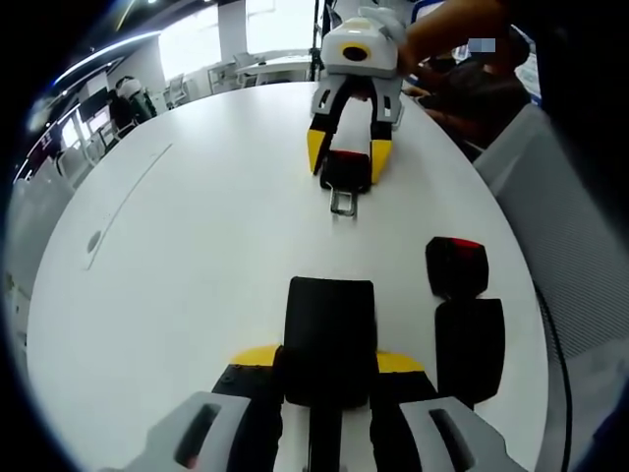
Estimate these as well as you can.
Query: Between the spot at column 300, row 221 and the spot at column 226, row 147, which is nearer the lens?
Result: The spot at column 300, row 221.
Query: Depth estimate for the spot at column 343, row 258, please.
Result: Around 6.4 inches.
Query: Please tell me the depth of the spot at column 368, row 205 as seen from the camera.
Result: Around 7.7 inches.
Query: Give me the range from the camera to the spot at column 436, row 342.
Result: Around 4.7 inches.
